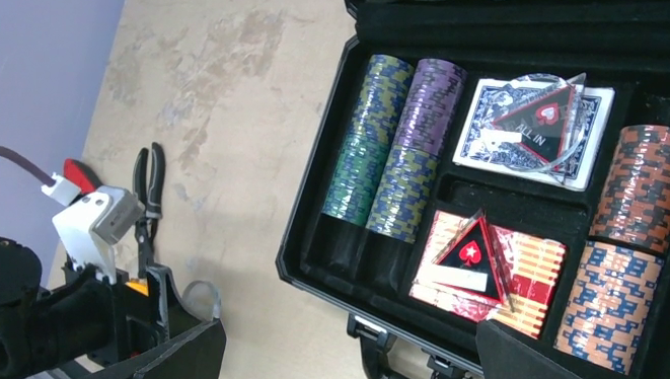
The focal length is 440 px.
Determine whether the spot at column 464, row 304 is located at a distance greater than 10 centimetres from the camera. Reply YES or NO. YES
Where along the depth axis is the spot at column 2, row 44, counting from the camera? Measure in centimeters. 65.5 centimetres
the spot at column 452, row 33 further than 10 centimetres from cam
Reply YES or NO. YES
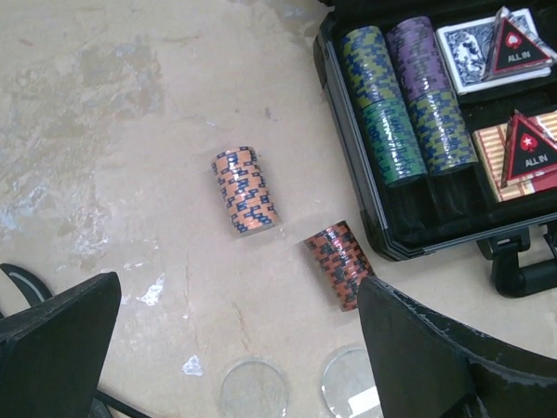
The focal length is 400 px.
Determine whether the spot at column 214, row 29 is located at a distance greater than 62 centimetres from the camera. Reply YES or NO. NO
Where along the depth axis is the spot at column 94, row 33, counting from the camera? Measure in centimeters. 37.6 centimetres
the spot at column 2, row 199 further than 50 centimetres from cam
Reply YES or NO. NO
